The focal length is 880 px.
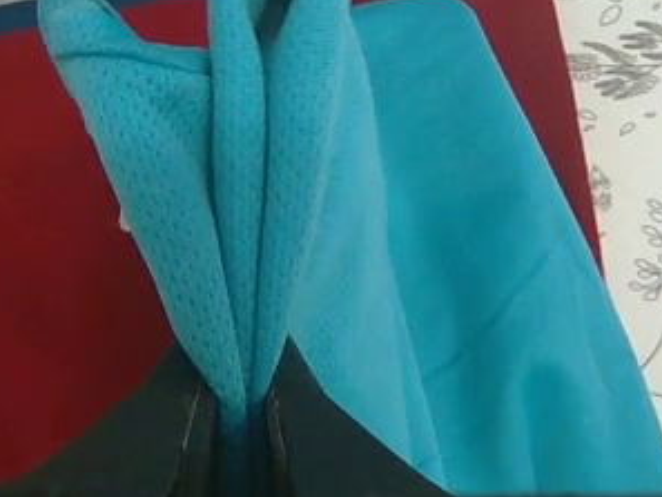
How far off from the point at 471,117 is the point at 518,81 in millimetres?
29

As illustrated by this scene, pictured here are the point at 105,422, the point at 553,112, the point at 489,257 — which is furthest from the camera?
the point at 553,112

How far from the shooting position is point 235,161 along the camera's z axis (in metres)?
0.107

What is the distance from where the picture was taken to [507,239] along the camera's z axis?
0.255 metres

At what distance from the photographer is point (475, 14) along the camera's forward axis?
0.916 ft

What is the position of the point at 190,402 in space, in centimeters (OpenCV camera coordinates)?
(-1.7, 1.8, 10.3)

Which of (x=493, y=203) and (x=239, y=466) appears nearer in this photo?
(x=239, y=466)

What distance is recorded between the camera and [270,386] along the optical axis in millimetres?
109

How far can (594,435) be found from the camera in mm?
262

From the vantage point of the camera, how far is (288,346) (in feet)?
0.401

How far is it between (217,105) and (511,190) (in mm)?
162

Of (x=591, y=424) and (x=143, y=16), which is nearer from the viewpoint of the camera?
(x=591, y=424)

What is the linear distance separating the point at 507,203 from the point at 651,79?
9.3cm

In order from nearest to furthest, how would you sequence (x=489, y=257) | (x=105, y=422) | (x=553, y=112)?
(x=105, y=422) < (x=489, y=257) < (x=553, y=112)

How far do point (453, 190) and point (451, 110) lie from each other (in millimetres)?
23

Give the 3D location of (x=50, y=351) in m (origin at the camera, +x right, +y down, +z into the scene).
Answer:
(-0.093, 0.034, 0.281)

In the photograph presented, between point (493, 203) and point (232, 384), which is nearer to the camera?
point (232, 384)

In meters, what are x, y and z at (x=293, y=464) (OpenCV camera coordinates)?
(-0.004, 0.021, 0.086)

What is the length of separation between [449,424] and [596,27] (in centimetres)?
15.1

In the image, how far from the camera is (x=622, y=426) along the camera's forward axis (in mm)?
261

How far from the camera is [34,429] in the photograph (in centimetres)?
27.8

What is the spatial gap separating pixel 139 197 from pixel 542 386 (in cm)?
18.2

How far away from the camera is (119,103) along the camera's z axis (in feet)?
0.349
